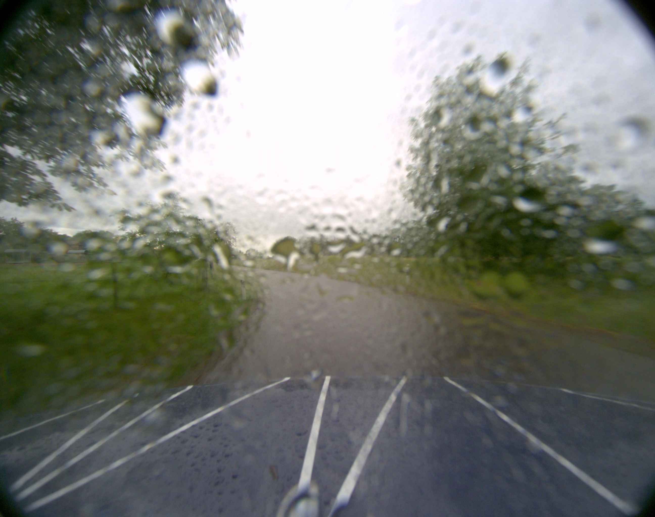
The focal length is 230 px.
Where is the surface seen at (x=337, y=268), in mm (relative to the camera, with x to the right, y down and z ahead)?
(692, 611, 18396)

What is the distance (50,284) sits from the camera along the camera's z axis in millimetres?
12518

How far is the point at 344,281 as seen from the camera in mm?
15015

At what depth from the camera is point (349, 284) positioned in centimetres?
1359

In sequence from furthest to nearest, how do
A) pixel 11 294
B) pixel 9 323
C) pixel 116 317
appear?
pixel 11 294 → pixel 116 317 → pixel 9 323

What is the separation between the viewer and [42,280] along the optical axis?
13.9m

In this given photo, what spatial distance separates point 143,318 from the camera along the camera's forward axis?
5930mm

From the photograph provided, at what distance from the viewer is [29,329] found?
4803 millimetres

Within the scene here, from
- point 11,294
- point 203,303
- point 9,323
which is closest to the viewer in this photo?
point 9,323

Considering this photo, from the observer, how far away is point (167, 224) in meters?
10.8

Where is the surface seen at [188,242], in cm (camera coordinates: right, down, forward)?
(-706, -95, 1159)

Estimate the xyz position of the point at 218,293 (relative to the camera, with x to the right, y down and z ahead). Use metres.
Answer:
(-4.18, 1.23, 8.71)

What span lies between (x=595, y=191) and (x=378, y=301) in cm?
1045

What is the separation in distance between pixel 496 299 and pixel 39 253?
78.9 meters

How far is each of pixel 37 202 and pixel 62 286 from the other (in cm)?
958

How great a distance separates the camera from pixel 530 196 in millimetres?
8990

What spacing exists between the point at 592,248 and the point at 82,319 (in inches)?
682

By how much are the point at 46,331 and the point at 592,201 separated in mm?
16356

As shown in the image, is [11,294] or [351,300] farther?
[11,294]

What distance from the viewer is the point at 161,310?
6.61 metres

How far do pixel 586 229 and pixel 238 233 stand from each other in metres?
25.1

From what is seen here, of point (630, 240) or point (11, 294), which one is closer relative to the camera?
point (630, 240)

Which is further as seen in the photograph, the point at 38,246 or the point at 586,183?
the point at 38,246
